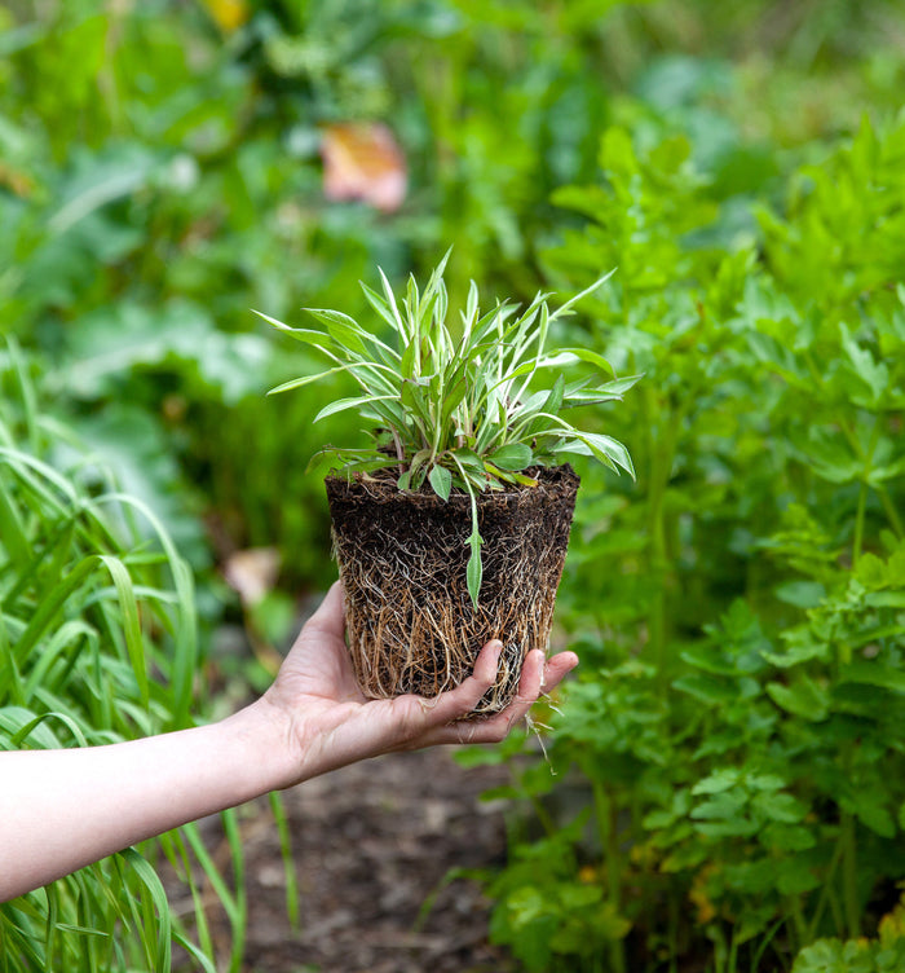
Tell me the width of the plant crown at [460, 392] in the real world. Report lengths in inches. Round it. Digits only.
7
Tell me the width of the plug plant at [455, 474] in the real world. Report lengths in inches. Round it. Digits only.
8
Tell me the width of the clump of roots at [433, 581] in the real world. Report lengths in inches. Round it. Digits only.
5
